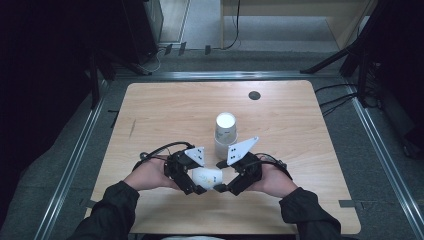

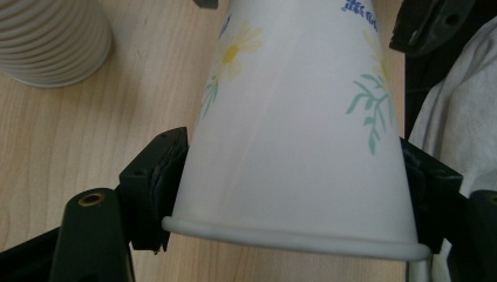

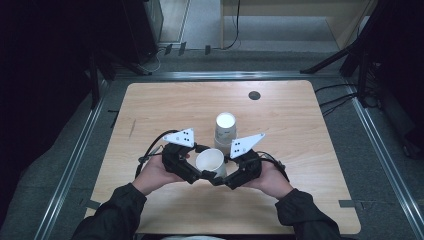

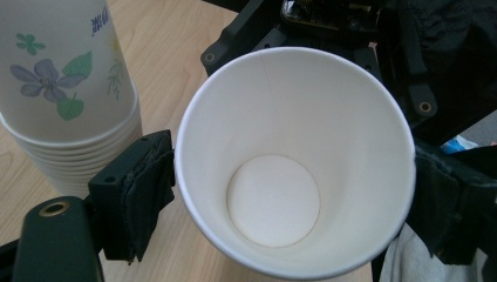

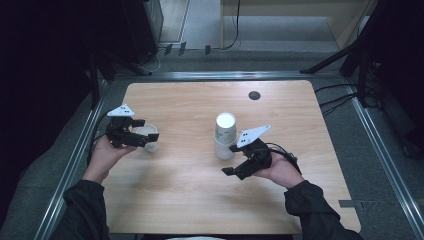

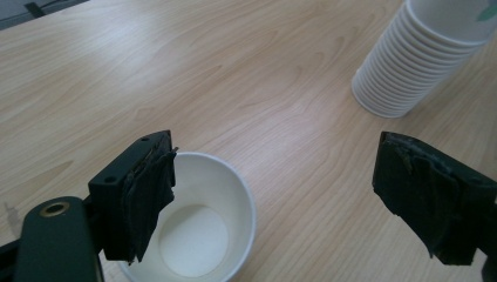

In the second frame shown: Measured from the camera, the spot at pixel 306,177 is 5.7cm away.
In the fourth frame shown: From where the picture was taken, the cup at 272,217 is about 12.9cm away.
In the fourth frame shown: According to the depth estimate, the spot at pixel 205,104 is 9.6cm from the camera.
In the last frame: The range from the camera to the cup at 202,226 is 20.2cm.
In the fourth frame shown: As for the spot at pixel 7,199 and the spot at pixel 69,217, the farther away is the spot at pixel 7,199.
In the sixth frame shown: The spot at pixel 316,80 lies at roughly 29.7cm from the camera.
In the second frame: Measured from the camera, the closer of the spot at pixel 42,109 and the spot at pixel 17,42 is the spot at pixel 17,42.
